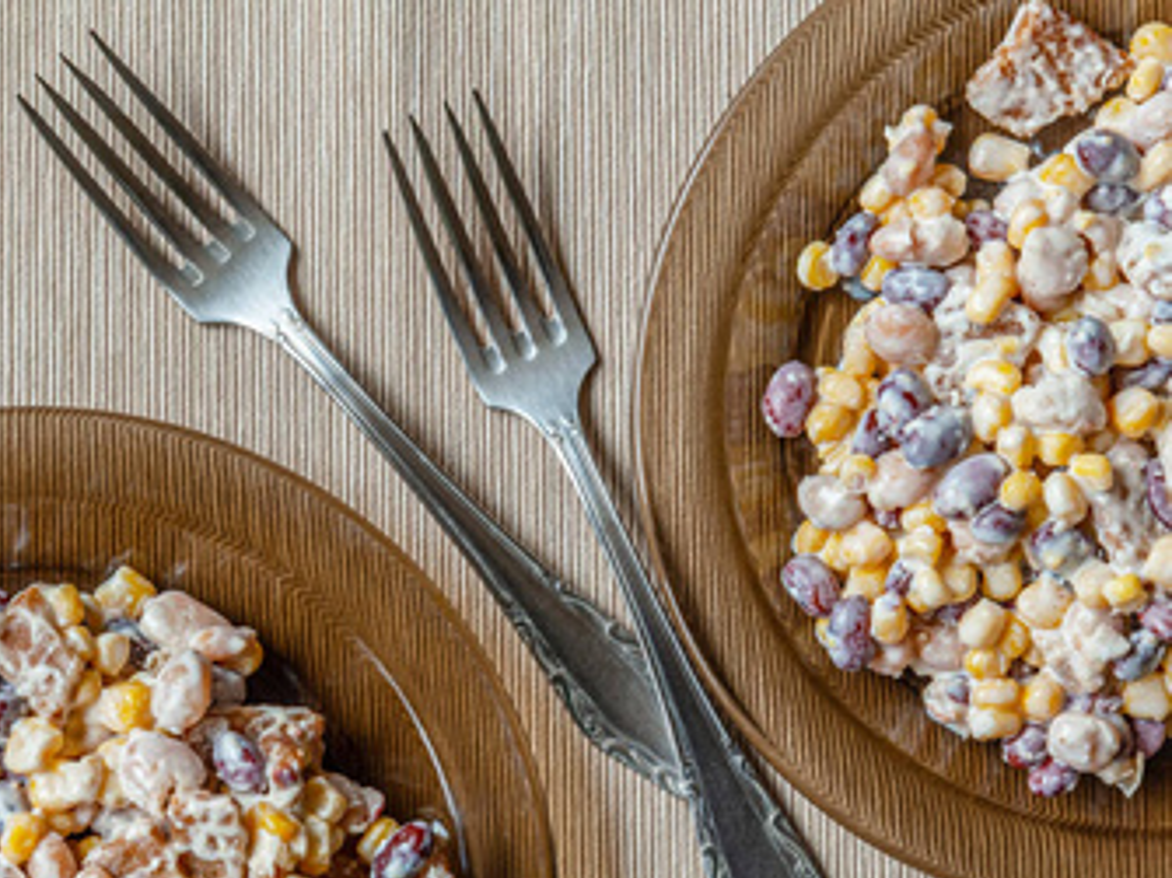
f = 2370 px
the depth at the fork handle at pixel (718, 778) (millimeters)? ~477 millimeters
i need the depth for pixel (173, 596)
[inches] ~18.1 inches
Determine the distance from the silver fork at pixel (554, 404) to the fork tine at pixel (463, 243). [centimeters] ~3.8 centimeters
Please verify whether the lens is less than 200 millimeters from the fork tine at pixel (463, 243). No
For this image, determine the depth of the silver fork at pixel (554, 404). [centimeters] ~48.5 centimeters
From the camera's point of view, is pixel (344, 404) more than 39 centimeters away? Yes
